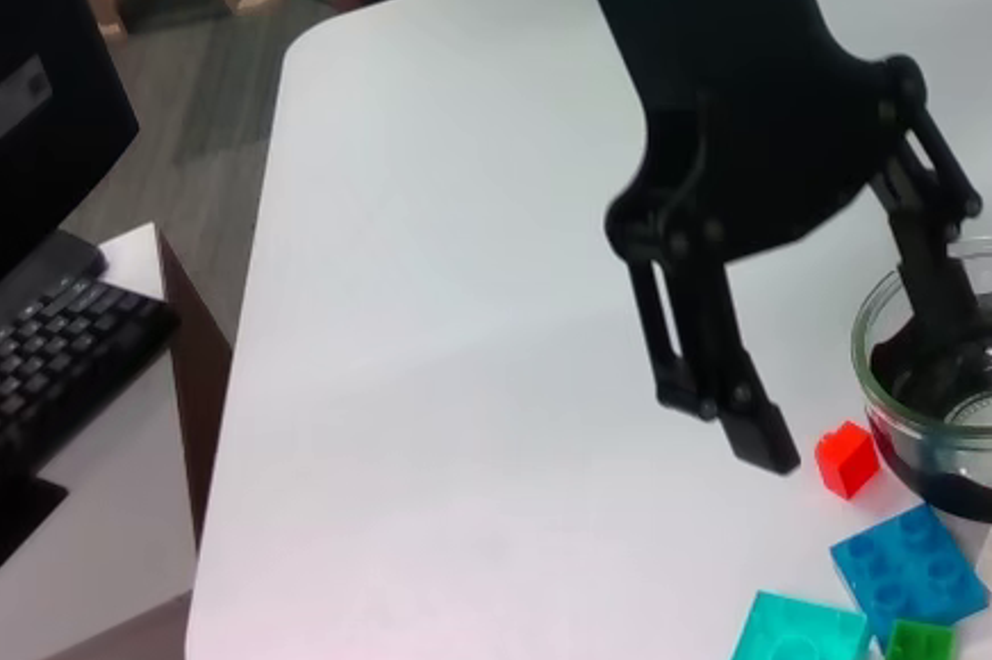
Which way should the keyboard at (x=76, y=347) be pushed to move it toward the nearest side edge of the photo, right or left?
left
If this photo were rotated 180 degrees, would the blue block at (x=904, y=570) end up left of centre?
yes
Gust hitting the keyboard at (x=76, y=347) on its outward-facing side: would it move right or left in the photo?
right
